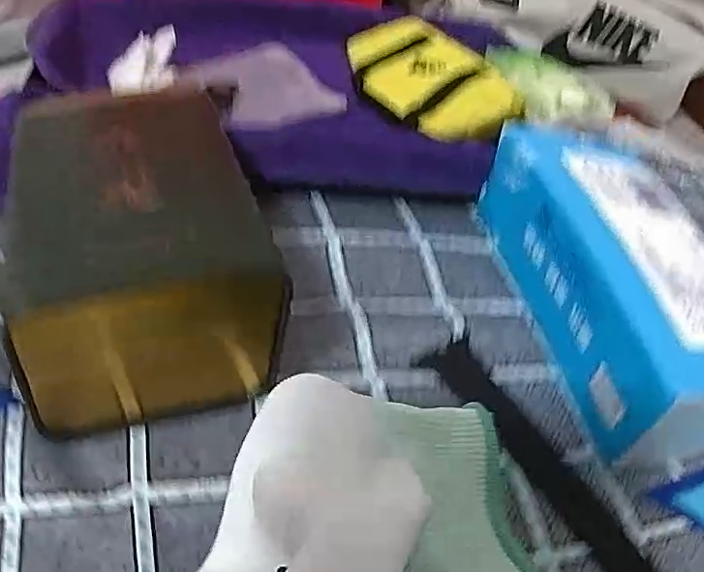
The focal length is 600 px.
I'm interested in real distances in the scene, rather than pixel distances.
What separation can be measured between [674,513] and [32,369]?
23.5cm

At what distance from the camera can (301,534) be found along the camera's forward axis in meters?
0.10

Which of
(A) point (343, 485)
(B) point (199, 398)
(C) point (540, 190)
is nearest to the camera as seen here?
(A) point (343, 485)

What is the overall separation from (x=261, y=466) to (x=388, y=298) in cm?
13.5

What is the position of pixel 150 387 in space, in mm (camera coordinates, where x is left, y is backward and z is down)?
(61, -172, 29)

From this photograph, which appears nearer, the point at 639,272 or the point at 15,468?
the point at 15,468

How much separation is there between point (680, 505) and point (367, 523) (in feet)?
0.56

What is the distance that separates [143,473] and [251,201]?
9.0 centimetres

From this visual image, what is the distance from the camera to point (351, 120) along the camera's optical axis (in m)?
0.34

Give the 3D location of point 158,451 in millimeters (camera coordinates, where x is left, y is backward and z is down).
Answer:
(62, -176, 51)

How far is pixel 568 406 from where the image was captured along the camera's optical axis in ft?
0.76

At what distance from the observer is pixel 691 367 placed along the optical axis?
18.4 centimetres

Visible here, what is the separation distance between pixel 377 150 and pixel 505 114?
90 millimetres

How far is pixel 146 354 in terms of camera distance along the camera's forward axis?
0.16m

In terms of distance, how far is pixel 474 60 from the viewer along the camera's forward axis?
0.34m

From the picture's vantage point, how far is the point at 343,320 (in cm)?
23.5

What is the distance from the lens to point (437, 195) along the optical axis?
1.002ft

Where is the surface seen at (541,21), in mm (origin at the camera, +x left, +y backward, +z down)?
(-157, -455, -233)

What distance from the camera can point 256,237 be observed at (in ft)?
0.55

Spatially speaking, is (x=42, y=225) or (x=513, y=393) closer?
(x=42, y=225)

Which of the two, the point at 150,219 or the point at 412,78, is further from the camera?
the point at 412,78

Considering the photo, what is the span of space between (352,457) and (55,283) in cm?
8.7

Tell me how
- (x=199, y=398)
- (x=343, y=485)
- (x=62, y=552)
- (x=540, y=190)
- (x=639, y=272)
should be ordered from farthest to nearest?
1. (x=540, y=190)
2. (x=639, y=272)
3. (x=199, y=398)
4. (x=62, y=552)
5. (x=343, y=485)
